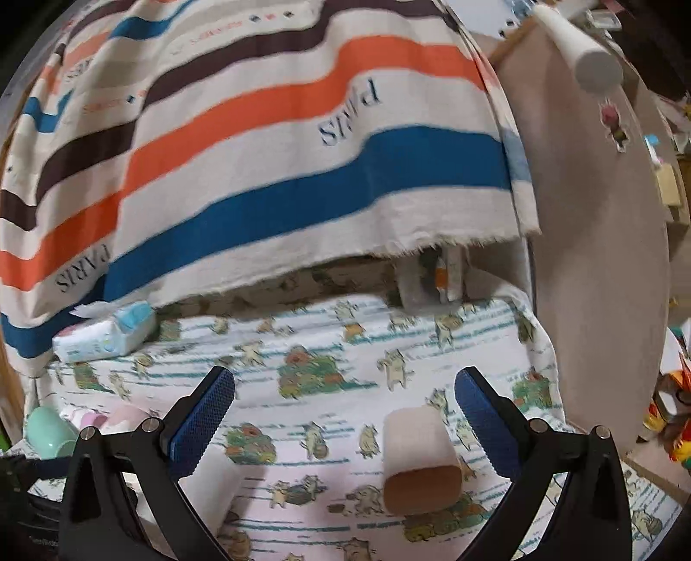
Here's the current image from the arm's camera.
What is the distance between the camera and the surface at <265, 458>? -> Roughly 0.278 m.
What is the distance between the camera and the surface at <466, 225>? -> Roughly 0.219 m.
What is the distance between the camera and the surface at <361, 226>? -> Roughly 0.300 m.
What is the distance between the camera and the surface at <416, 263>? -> Roughly 0.280 m.
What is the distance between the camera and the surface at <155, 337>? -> Roughly 0.354 m.
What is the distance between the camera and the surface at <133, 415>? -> Roughly 0.243 m.
